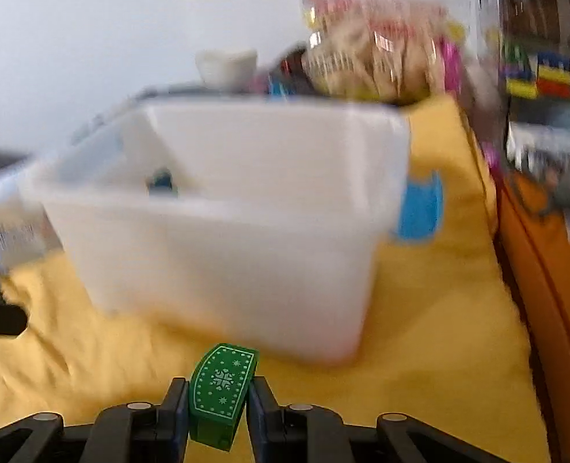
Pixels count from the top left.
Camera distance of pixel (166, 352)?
About 12.5 in.
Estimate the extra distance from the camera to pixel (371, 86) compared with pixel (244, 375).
About 16.8 in.
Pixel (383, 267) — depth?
About 15.4 in.
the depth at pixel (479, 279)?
About 14.2 in.
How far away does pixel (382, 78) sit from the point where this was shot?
About 21.3 in.
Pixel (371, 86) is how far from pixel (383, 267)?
About 10.9 in.
